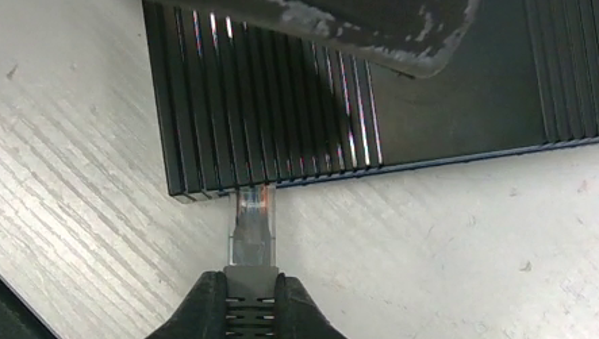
Tell me how far into the scene the spot at pixel column 15, row 3 sits, measured from the camera. I need it in centimetres. Use a full sentence.

The distance from the camera to the spot at pixel column 15, row 3 is 16.2 cm.

So how far away from us is the spot at pixel column 35, row 247 in this picture? I need it in centimetres. Use a full sentence.

From the look of it, the spot at pixel column 35, row 247 is 15.7 cm from the camera.

From where this photo was taken, how far away is the spot at pixel column 39, row 64? I need it in centimetres. Use a full sentence.

Seen from the camera, the spot at pixel column 39, row 64 lies at a depth of 16.1 cm.

How far is the spot at pixel column 550, row 189 from me, looking through this camera? I need it in centimetres. Use a full sentence.

The depth at the spot at pixel column 550, row 189 is 16.7 cm.

hey which is further back, the spot at pixel column 130, row 193 or the spot at pixel column 187, row 34
Use a full sentence.

When the spot at pixel column 130, row 193 and the spot at pixel column 187, row 34 are compared by camera distance, the farther is the spot at pixel column 130, row 193.

distance camera the spot at pixel column 376, row 191
I need it in centimetres. Use a full sentence.

The distance between the lens and the spot at pixel column 376, row 191 is 16.4 cm.

